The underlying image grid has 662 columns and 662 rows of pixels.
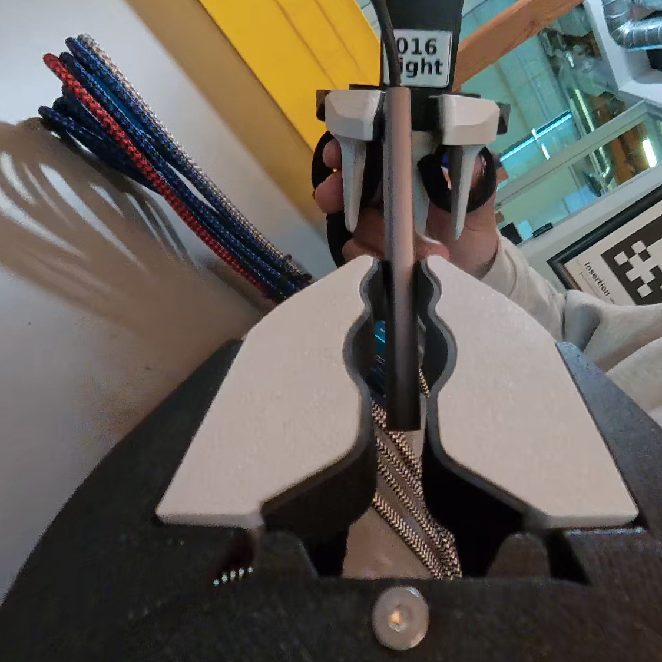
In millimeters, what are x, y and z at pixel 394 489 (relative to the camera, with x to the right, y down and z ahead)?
(34, 76, 236)

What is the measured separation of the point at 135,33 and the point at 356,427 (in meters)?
0.264

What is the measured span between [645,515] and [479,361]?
3.6 cm

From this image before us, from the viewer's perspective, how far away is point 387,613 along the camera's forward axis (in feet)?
0.177

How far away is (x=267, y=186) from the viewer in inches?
11.80

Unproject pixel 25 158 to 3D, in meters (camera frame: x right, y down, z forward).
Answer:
(-0.087, -0.051, 0.152)

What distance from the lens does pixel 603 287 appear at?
0.850m

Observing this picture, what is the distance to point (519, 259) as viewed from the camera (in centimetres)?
39.0

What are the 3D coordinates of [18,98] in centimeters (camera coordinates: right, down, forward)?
(-9.5, -7.4, 16.2)

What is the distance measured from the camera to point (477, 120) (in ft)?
0.534

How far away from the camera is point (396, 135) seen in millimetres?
135

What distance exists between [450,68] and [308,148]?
0.620 ft

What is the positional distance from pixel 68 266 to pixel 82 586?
0.337ft

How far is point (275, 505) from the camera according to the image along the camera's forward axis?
6.9cm

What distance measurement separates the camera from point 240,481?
7.3 centimetres

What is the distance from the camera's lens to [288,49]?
0.381 metres
